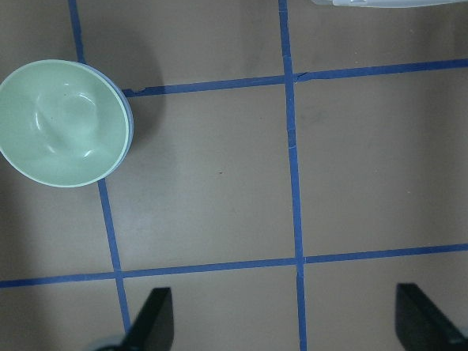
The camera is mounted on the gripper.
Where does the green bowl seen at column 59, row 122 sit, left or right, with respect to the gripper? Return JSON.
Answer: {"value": "left"}
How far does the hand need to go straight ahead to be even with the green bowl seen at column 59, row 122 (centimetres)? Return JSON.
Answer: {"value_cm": 28.9}
